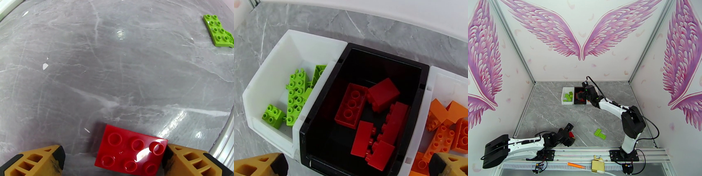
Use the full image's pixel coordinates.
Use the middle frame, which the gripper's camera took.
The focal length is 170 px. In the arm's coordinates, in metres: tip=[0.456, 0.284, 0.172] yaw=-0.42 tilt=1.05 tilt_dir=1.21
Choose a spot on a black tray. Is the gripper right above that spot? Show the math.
Black tray: at (385, 55)
Spot straight below the gripper: (369, 172)
Error right in the image ≈ 0.028 m
Error up in the image ≈ 0.143 m
Image right, in the arm's axes = (cos(yaw), sin(yaw)) = (cos(-0.42), sin(-0.42)) = (0.913, -0.408)
Image up, in the arm's axes = (-sin(yaw), cos(yaw)) = (0.408, 0.913)
Move = error right × image right + error up × image up = 0.028 × (0.913, -0.408) + 0.143 × (0.408, 0.913) = (0.084, 0.119) m
New position = tip + move = (0.456, 0.284) + (0.084, 0.119) = (0.540, 0.403) m
Length of the move = √(0.084² + 0.119²) = 0.146 m
Lined up (within 0.02 m)? 0.146 ≥ 0.02, so no
